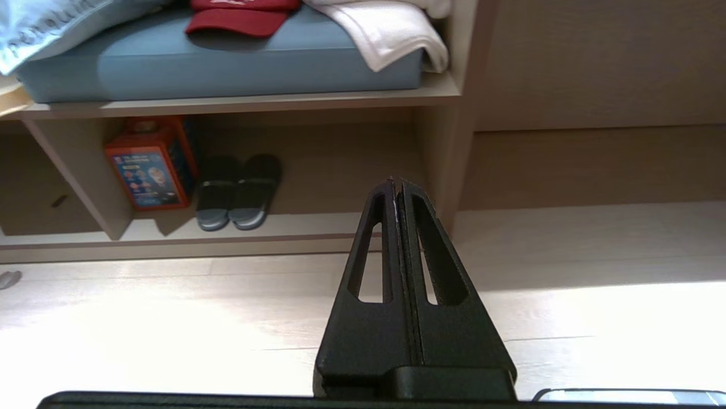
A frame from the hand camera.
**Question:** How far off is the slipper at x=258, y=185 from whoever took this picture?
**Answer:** roughly 0.990 m

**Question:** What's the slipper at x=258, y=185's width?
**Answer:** roughly 0.100 m

